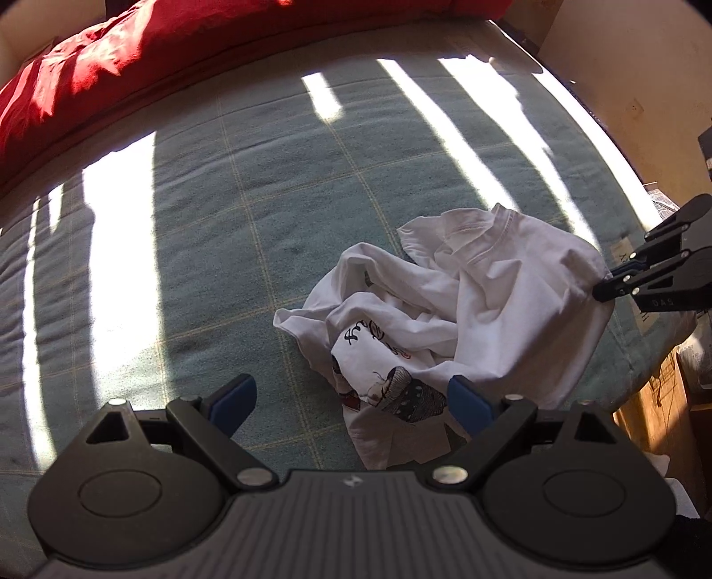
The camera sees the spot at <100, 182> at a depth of 17.0 inches.
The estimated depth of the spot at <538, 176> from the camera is 17.9 inches.
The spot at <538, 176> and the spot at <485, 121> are 5.3 inches apart.
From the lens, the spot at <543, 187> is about 17.7 inches away.
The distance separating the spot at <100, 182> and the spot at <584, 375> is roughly 32.4 inches.
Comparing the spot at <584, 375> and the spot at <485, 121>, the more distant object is the spot at <485, 121>.
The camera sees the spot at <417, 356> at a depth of 11.1 inches.
